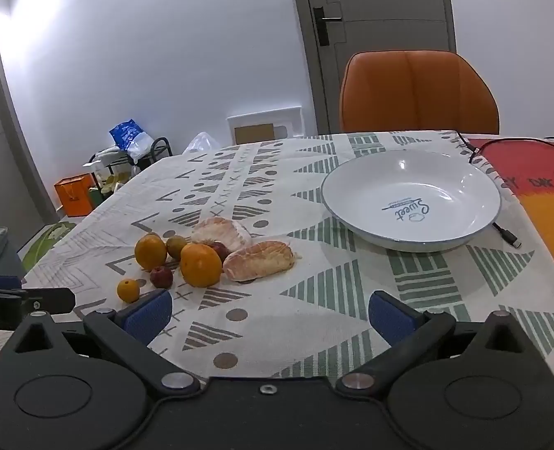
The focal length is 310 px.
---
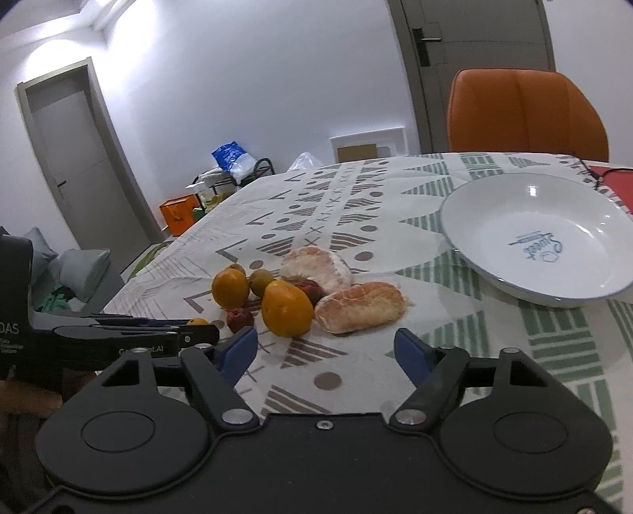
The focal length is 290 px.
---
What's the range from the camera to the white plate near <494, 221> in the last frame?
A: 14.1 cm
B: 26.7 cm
B

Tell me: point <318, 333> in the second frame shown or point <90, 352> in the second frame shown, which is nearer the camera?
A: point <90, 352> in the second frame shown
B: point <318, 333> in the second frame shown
A

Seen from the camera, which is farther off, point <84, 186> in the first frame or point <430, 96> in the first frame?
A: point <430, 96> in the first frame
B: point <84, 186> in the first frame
B

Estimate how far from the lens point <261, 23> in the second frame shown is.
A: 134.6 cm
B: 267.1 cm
A

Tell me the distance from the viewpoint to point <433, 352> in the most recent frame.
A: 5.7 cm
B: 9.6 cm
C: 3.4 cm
B

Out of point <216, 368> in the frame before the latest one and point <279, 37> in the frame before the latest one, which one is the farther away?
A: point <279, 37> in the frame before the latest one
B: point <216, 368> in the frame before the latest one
A

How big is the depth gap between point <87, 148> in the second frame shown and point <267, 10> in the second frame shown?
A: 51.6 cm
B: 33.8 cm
A

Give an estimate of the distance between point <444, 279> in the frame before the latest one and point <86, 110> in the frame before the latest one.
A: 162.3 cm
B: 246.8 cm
B

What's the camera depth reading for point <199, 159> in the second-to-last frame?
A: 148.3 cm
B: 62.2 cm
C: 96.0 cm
B

